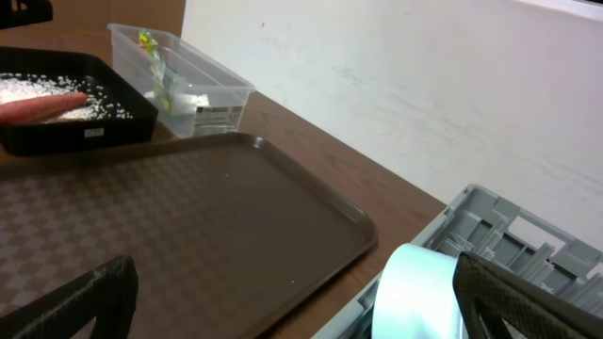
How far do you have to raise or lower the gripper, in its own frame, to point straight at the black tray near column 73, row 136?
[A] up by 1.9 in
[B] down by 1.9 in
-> [B]
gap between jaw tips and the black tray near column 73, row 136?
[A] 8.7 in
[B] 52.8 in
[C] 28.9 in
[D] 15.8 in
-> [D]
